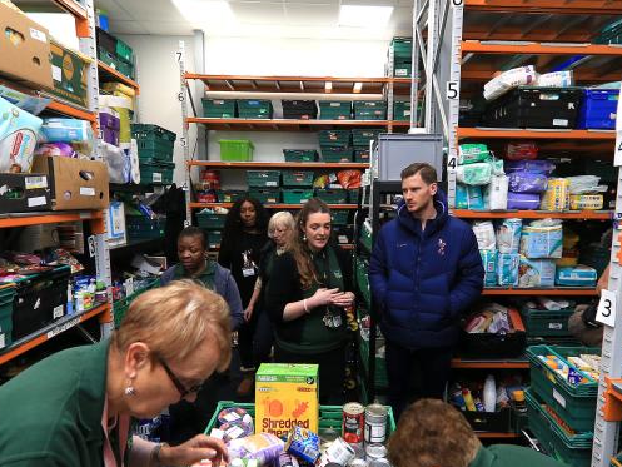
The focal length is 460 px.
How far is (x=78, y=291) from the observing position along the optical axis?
8.58ft

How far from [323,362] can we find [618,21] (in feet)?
10.7

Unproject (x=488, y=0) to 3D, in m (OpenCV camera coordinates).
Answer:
(1.21, -1.57, 3.13)

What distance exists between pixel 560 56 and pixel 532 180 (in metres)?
1.28

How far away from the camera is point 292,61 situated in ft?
24.0

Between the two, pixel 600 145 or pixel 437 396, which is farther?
pixel 600 145

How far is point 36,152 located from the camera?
238 cm

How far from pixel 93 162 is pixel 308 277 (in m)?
1.35

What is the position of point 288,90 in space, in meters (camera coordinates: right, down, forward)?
(-0.31, -2.12, 7.07)

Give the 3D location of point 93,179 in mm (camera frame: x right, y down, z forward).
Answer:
(-1178, -286, 2632)

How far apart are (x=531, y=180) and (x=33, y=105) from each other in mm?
2872

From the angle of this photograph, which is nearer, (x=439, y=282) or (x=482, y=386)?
(x=439, y=282)

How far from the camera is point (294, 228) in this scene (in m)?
2.97

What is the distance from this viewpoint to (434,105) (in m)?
3.48

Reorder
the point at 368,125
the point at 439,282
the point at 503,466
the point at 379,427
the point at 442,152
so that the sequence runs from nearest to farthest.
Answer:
the point at 503,466 → the point at 379,427 → the point at 439,282 → the point at 442,152 → the point at 368,125

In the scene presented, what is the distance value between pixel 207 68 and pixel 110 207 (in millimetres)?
4429

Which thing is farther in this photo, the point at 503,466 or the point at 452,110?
the point at 452,110

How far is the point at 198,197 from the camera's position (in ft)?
21.2

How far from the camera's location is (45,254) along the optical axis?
271cm

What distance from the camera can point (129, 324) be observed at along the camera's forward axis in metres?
1.01

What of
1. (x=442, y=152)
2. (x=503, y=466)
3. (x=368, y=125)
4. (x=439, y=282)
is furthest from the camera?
(x=368, y=125)

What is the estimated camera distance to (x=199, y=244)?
3.46 metres

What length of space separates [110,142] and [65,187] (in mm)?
1812
